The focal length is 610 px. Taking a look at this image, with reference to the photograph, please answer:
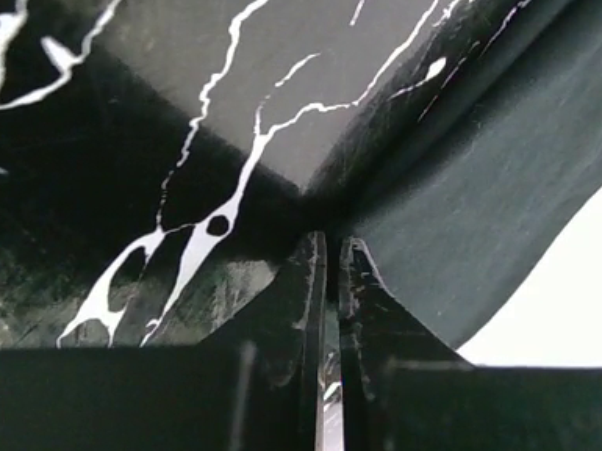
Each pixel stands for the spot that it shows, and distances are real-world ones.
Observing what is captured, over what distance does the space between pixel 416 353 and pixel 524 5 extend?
11.6 cm

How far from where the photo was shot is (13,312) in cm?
9.3

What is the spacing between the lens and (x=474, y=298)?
330mm

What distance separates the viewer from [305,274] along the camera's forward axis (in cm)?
11.8

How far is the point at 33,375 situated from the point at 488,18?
141 millimetres

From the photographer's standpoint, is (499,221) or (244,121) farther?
(499,221)

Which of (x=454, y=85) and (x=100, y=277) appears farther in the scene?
(x=454, y=85)

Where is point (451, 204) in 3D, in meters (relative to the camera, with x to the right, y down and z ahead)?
(0.047, -0.007, 0.186)

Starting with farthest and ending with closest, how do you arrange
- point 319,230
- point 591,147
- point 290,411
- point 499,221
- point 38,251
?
point 591,147
point 499,221
point 319,230
point 38,251
point 290,411

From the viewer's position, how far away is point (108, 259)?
10.1 cm

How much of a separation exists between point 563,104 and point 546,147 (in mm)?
30

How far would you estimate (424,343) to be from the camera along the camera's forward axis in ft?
0.282

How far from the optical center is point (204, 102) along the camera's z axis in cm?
9.3

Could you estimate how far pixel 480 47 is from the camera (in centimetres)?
15.4

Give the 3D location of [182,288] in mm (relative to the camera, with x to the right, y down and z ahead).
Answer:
(-23, 12, 123)

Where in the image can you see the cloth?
[574,94]

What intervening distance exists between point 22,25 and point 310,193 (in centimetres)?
7.9

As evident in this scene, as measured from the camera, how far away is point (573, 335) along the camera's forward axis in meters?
0.787
